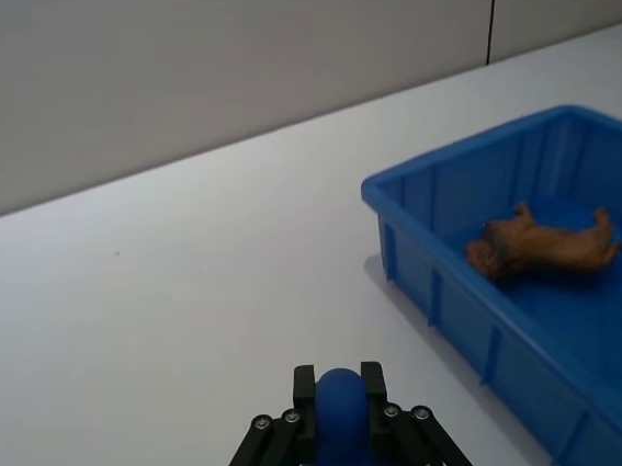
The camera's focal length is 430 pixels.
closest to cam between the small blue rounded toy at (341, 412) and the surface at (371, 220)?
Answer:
small blue rounded toy at (341, 412)
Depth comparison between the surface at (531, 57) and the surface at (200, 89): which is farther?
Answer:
surface at (531, 57)
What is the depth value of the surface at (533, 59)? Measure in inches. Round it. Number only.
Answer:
22
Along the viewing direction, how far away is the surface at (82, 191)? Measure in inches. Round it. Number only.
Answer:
17
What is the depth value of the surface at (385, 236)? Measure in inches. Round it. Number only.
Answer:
10
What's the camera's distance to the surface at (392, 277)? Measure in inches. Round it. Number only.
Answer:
11
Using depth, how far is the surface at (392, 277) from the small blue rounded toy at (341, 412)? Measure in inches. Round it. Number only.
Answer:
6
